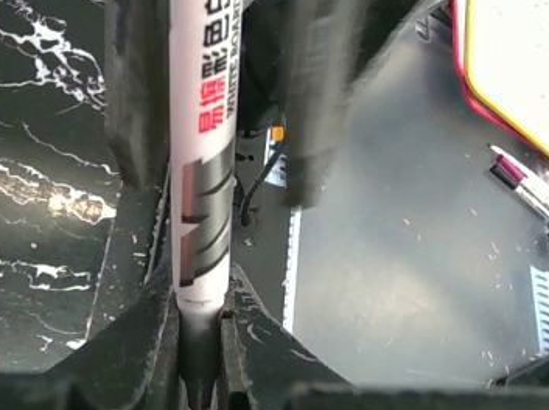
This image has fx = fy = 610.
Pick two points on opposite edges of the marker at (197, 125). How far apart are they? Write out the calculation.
Real span ≈ 1.0 cm
Endpoints: (170, 125), (235, 125)
Span in the image = 235 − 170 = 65 px
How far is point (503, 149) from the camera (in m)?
0.776
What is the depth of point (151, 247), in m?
0.483
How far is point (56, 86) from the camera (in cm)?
49.3
